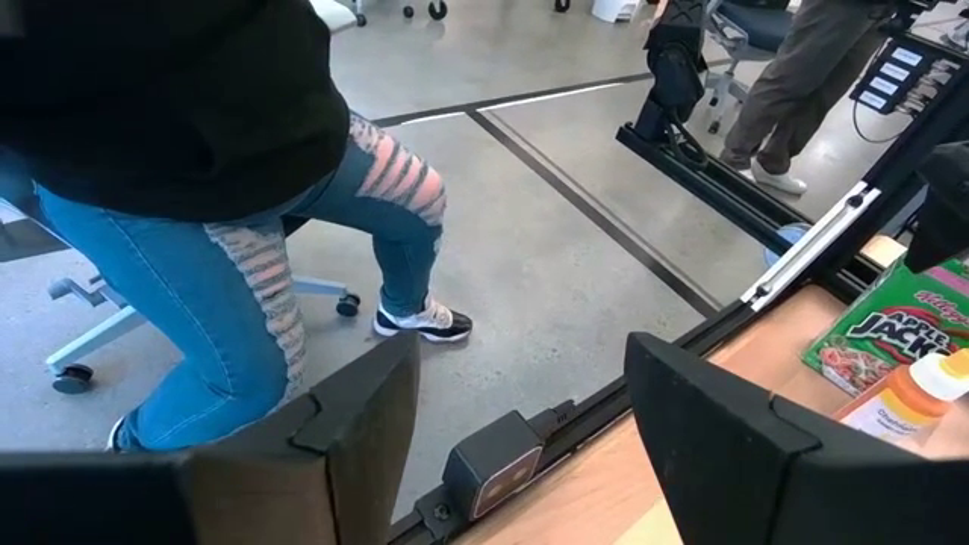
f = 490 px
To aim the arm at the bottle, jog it 26.5 cm to the right and 13.6 cm down.
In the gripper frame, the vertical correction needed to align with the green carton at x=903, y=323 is 10.6 cm down.
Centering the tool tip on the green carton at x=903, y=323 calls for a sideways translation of 29.8 cm to the right.
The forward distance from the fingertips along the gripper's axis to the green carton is 22.6 cm.
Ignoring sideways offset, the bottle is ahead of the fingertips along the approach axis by 17.2 cm.
